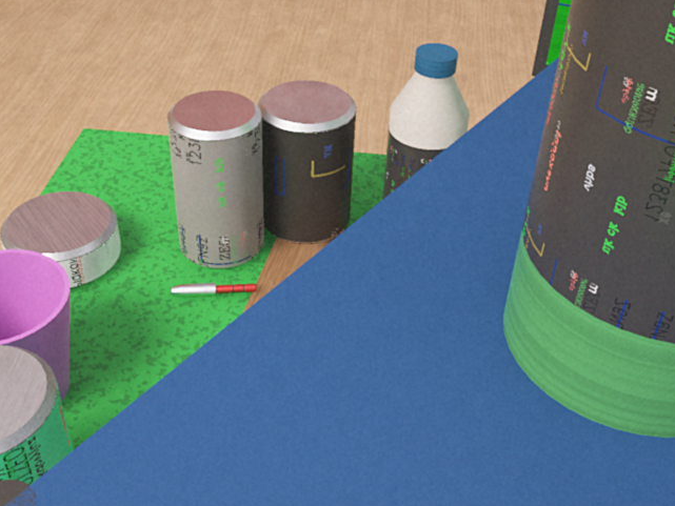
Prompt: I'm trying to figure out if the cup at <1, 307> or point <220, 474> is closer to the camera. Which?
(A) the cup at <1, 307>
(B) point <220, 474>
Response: (B)

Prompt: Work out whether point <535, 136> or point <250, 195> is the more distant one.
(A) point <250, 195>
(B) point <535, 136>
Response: (A)

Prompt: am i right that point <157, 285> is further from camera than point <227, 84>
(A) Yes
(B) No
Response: (B)

